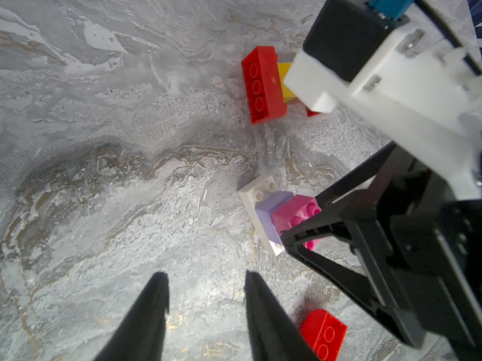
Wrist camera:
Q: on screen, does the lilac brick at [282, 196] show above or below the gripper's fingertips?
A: Above
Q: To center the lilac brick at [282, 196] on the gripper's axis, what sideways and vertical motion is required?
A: Right: 6.9cm; down: 3.8cm
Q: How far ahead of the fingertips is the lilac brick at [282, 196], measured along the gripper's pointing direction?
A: Approx. 11.1cm
